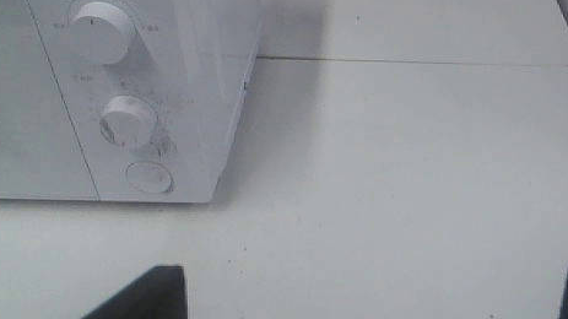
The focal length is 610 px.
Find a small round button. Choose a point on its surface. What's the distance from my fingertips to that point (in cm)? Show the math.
Where the fingertips would meet: pixel (375, 307), depth ≈ 12.0 cm
Small round button: pixel (130, 119), depth ≈ 43.5 cm
Forward = object depth − fingertip depth = 43.5 − 12.0 = 31.5 cm
Right of the fingertips ≈ -17.2 cm
Down from the fingertips ≈ -5.1 cm
Total distance = √(forward² + right² + down²) = √(31.5² + (-17.2)² + (-5.1)²) = 36.3 cm
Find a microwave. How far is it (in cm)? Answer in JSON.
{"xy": [122, 17], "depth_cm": 39.5}
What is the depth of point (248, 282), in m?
0.48
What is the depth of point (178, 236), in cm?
51.0
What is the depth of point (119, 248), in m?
0.50
